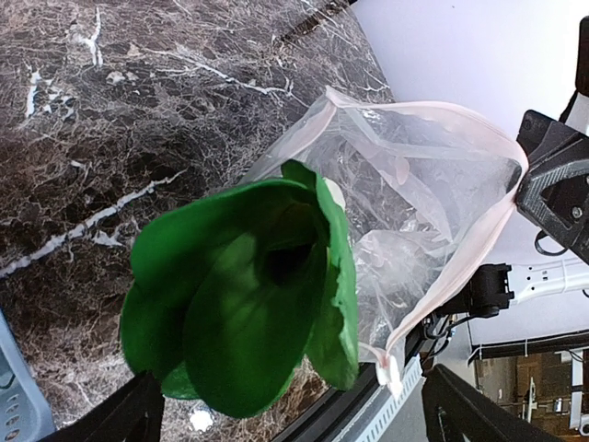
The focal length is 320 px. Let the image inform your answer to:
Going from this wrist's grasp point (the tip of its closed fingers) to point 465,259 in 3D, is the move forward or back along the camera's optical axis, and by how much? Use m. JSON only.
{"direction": "forward", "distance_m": 0.044}

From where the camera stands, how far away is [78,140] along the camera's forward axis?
181mm

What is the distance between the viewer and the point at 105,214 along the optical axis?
0.616ft

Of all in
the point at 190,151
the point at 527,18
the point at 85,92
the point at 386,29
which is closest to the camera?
the point at 85,92

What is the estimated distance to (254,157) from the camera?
0.299 meters

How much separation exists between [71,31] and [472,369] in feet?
3.254

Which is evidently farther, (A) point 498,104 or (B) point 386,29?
(B) point 386,29

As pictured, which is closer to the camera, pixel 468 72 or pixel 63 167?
pixel 63 167

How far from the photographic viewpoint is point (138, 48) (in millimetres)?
228

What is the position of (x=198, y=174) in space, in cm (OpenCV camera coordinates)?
(-7.2, -3.9, 24.9)

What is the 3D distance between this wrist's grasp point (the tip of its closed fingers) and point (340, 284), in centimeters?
4.0

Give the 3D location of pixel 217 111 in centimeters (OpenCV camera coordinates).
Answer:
(-6.5, -10.3, 27.8)

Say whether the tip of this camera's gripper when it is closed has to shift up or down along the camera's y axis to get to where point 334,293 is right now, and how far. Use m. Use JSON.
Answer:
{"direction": "up", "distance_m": 0.035}

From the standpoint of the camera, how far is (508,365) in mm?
3006

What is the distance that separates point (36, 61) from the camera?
0.160 m

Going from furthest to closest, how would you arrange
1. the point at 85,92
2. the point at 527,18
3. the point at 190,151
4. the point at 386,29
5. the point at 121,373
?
the point at 386,29, the point at 527,18, the point at 190,151, the point at 85,92, the point at 121,373

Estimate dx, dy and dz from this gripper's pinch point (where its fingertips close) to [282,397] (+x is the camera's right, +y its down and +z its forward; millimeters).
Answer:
(-7, 103, 161)

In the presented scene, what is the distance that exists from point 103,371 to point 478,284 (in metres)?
0.522

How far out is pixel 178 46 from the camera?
0.260 meters

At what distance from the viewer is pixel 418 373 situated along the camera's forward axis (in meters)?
0.441

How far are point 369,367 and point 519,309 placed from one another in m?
0.527

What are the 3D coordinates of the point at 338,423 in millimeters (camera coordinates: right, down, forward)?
(56, 217, 292)

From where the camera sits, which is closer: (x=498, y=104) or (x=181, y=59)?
(x=181, y=59)

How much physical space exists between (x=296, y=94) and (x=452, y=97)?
476 millimetres

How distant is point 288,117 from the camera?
353 millimetres

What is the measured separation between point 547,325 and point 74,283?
87.9 cm

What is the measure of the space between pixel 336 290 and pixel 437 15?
2.688 ft
